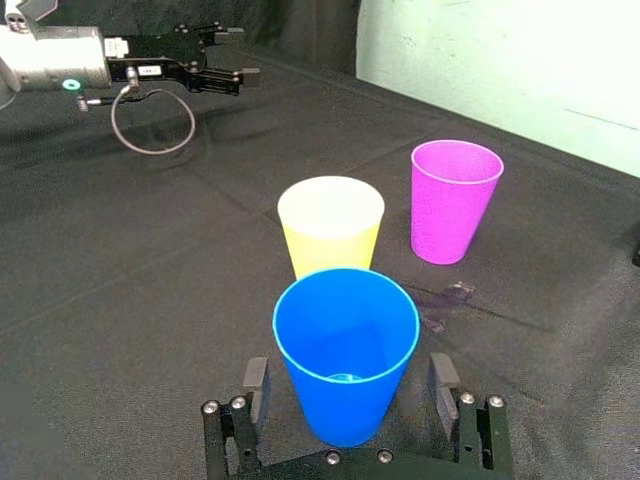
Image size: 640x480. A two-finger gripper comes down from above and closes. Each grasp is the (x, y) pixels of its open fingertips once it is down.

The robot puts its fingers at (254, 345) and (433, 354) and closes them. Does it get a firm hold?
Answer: Yes

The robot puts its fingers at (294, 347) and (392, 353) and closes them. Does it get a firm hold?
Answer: No

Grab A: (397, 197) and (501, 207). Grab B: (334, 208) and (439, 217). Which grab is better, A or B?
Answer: A

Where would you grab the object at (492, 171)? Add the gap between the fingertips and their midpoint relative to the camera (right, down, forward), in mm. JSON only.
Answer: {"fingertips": [[393, 185], [507, 205]], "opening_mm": 84, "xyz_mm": [94, -38, 296]}

